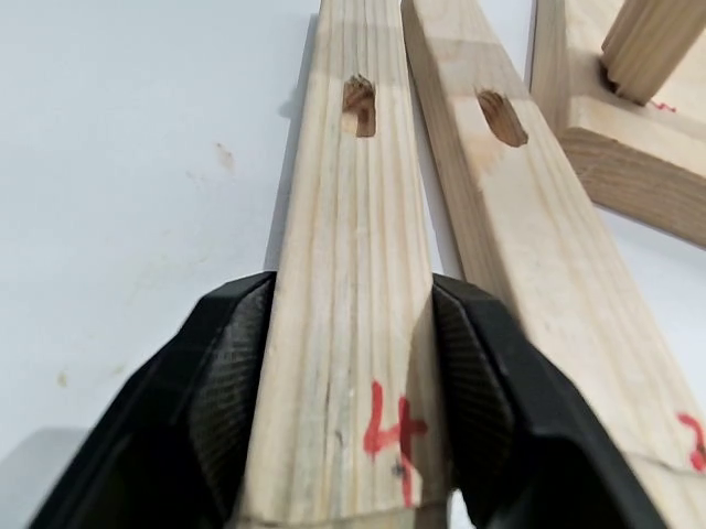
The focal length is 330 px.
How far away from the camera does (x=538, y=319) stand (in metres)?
0.084

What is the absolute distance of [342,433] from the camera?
2.63 inches

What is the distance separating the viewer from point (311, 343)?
7.6 cm

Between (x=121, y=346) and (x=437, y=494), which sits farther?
(x=121, y=346)

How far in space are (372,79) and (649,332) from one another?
0.124 m

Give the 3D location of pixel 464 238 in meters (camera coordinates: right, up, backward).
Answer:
(0.039, 0.012, -0.114)

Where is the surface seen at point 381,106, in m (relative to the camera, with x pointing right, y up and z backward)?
(0.012, 0.062, -0.124)

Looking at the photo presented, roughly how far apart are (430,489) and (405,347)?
2.8 centimetres

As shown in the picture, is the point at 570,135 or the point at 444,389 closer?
the point at 444,389

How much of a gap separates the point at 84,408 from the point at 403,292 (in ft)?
0.281

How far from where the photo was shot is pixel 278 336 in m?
0.076

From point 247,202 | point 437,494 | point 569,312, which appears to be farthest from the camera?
point 247,202

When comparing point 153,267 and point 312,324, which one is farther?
point 153,267

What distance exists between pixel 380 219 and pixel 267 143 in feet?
0.228

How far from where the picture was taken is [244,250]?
11.3 centimetres

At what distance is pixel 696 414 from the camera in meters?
0.077

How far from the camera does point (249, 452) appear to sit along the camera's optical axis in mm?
65

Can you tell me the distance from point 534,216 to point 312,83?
92 millimetres

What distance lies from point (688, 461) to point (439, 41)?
173mm

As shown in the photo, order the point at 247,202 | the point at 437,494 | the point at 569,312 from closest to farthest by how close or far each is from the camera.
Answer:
the point at 437,494 < the point at 569,312 < the point at 247,202

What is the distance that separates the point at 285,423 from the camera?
66 mm

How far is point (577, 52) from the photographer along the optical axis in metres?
0.161

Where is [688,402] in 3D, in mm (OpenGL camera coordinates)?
(80, -31, -78)
